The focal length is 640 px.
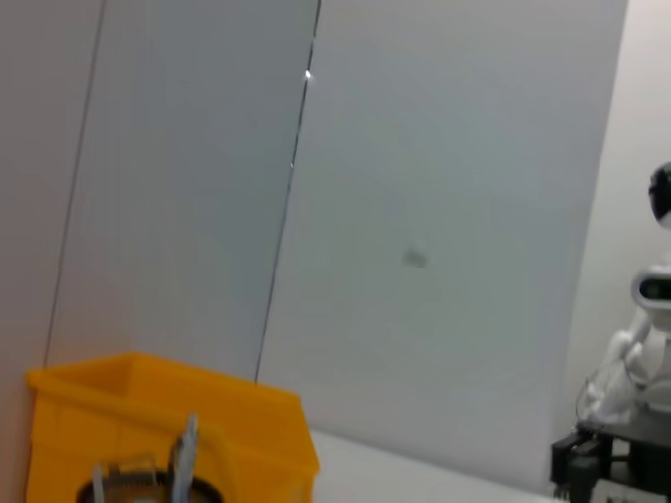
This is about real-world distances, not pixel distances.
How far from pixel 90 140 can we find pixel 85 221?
6.7cm

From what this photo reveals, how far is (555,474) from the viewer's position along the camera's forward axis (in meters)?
0.788

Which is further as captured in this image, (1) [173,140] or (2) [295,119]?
(2) [295,119]

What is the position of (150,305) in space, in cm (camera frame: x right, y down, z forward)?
(-17.7, 5.1, 63.6)

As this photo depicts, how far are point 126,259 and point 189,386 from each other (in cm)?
13.4

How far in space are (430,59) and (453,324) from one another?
351mm

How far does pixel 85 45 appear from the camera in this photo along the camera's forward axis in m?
0.502

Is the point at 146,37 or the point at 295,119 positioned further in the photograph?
the point at 295,119

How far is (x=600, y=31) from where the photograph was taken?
2.579 feet

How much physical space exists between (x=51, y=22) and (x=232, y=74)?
0.248 metres

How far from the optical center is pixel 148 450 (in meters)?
0.474

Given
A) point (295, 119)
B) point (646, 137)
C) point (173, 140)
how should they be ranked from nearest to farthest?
point (173, 140)
point (295, 119)
point (646, 137)

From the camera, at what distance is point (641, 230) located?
230.6 centimetres

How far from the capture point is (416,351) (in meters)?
0.838

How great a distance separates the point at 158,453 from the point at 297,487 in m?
0.147

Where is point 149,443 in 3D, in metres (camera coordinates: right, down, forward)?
(-0.132, 0.140, 0.474)

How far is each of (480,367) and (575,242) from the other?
0.193 metres

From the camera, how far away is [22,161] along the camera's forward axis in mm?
466

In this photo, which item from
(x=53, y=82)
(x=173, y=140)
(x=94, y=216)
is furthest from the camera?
(x=173, y=140)

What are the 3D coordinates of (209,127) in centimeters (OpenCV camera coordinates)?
(-12.5, -13.4, 67.3)

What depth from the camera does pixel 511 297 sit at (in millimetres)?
803

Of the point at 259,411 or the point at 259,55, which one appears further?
the point at 259,55

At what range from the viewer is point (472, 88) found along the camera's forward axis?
0.830 meters
